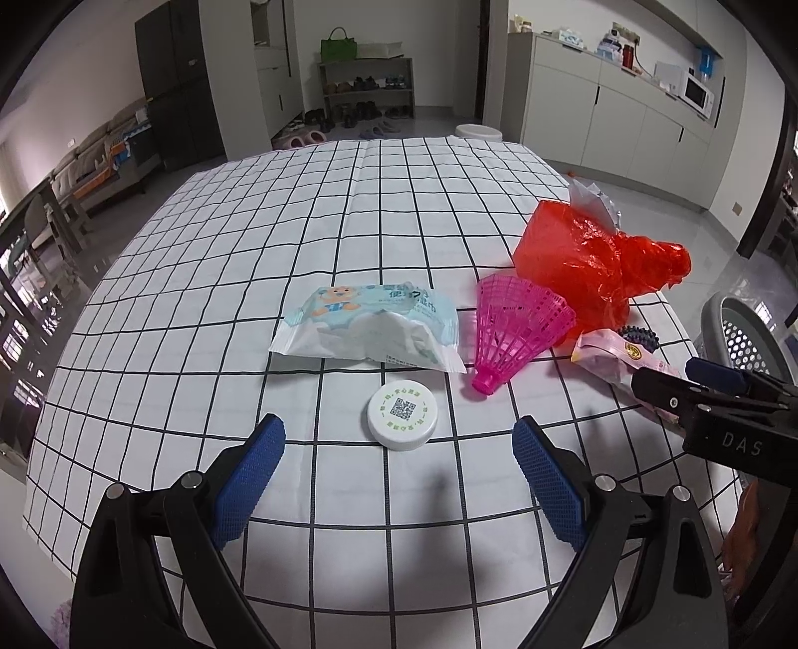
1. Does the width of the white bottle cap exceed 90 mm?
No.
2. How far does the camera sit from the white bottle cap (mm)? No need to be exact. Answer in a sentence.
The z-distance from the camera to the white bottle cap is 160 mm.
